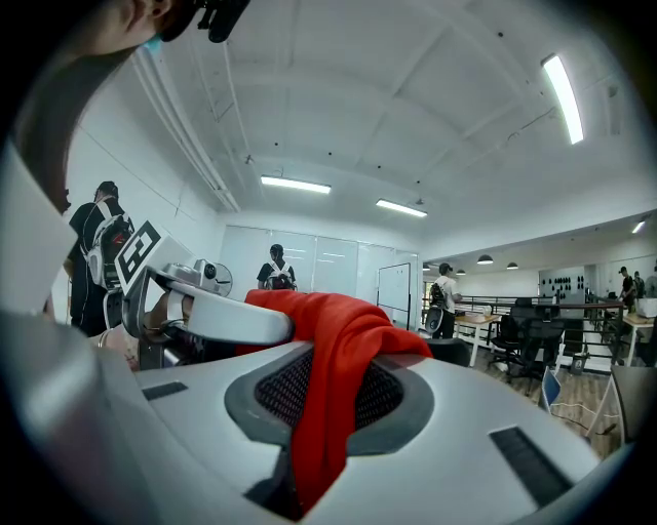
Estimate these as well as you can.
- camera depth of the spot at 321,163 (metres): 3.1
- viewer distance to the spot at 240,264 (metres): 3.4
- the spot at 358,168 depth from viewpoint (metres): 3.2
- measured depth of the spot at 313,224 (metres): 3.9
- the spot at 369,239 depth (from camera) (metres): 4.2
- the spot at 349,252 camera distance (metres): 4.1
